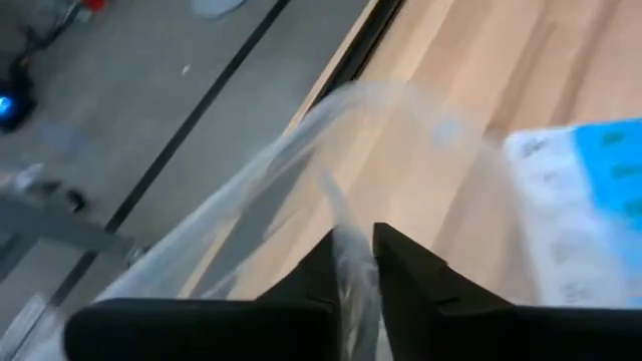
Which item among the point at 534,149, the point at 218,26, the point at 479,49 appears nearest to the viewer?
the point at 534,149

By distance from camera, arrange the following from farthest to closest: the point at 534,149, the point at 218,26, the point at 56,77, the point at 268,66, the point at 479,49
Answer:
the point at 56,77 > the point at 218,26 > the point at 268,66 > the point at 479,49 > the point at 534,149

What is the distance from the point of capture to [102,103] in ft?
6.225

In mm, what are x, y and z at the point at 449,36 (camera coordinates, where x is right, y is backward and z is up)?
(134, -344, 157)

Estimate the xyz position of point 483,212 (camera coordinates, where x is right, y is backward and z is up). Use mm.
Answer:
(129, -262, -23)

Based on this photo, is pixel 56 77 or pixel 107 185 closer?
pixel 107 185

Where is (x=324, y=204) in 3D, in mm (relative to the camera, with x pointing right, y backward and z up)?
(0, -305, -19)

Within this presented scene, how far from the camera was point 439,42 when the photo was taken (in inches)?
13.53

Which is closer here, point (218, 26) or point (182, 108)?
point (182, 108)

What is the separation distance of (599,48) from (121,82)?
224.9 cm

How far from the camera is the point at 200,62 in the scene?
1783 millimetres

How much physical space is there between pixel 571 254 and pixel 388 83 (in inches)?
8.72

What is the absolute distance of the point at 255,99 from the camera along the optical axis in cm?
150.5

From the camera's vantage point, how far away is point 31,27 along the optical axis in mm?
2491

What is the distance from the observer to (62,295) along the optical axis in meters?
1.243

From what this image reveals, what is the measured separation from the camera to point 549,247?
210mm

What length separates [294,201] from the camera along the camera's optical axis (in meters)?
0.315

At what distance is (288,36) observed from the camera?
1.629m

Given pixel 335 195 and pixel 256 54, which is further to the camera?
pixel 256 54

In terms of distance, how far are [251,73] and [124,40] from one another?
1169mm

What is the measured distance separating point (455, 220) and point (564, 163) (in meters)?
0.085

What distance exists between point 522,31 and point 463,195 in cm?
18.7

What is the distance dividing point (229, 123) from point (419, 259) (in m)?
1.507
